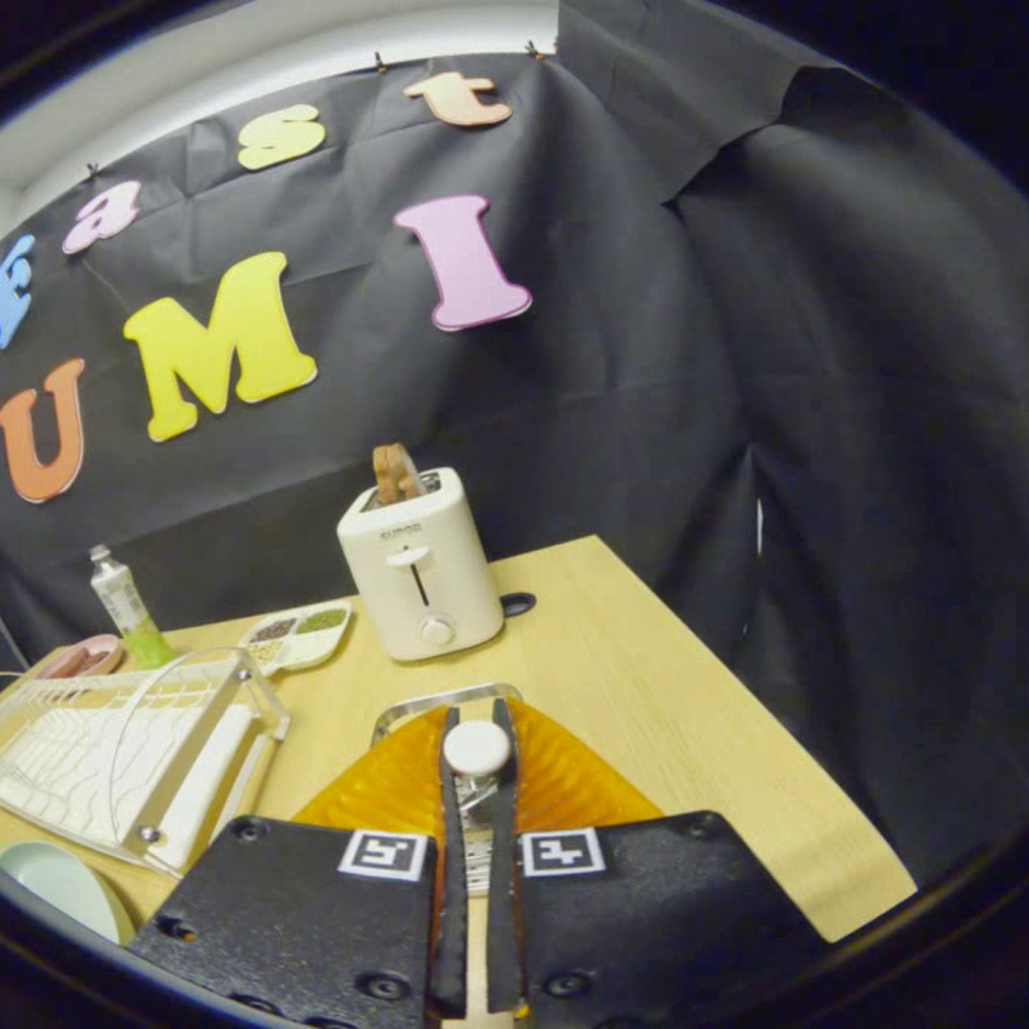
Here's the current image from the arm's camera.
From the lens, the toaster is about 391 millimetres away.
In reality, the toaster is 122 millimetres wide.
